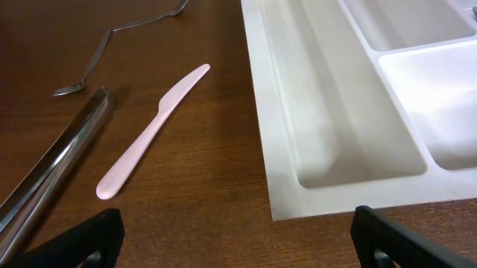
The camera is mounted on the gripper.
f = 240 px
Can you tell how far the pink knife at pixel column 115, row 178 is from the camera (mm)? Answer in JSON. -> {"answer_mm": 218}
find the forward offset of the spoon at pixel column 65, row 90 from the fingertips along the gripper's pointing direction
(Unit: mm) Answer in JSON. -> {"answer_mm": 219}
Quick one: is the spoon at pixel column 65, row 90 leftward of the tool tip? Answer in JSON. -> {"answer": true}
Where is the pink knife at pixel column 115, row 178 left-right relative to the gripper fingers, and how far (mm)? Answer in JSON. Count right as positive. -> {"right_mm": -112}
